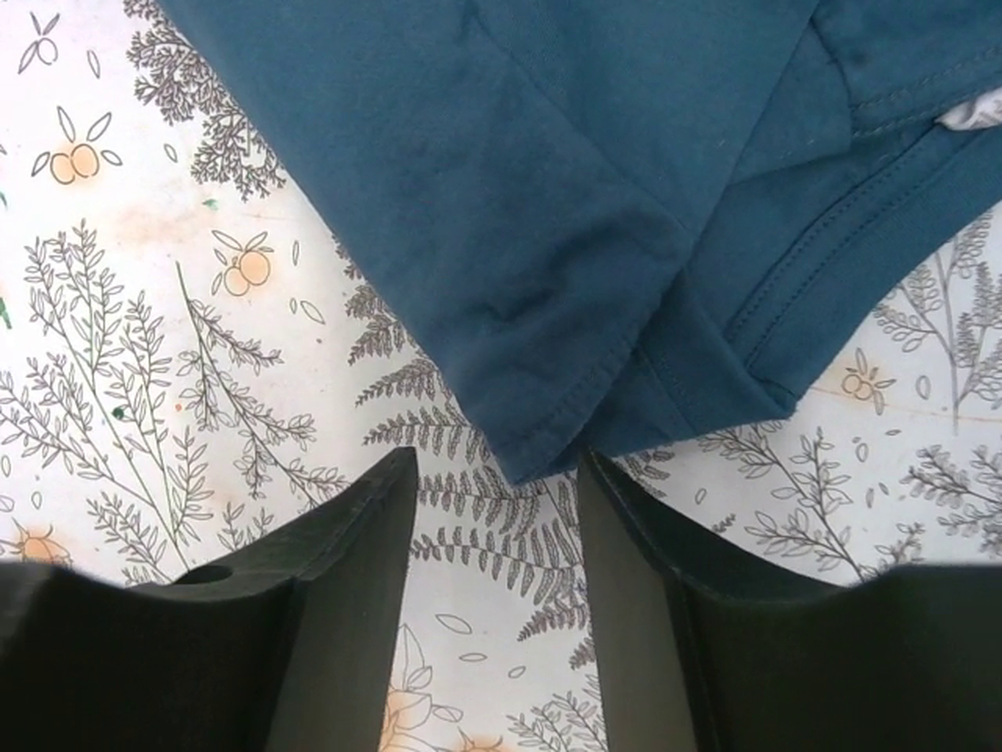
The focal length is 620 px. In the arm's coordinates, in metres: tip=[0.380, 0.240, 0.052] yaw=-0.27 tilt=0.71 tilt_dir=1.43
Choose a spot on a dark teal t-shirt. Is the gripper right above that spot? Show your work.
Dark teal t-shirt: at (631, 212)
Spot straight below the gripper: (503, 442)
Error right in the picture ≈ 0.032 m
Error up in the picture ≈ 0.061 m
Picture right, in the arm's axes = (cos(yaw), sin(yaw)) = (cos(-0.27), sin(-0.27)) = (0.964, -0.267)
Picture up, in the arm's axes = (-sin(yaw), cos(yaw)) = (0.267, 0.964)
Move = error right * picture right + error up * picture up = 0.032 * (0.964, -0.267) + 0.061 * (0.267, 0.964) = (0.047, 0.050) m
Target = tip + move = (0.380, 0.240) + (0.047, 0.050) = (0.427, 0.290) m
Distance to move = sqrt(0.047^2 + 0.050^2) = 0.069 m
Lined up (within 0.02 m)? 0.069 >= 0.02, so no
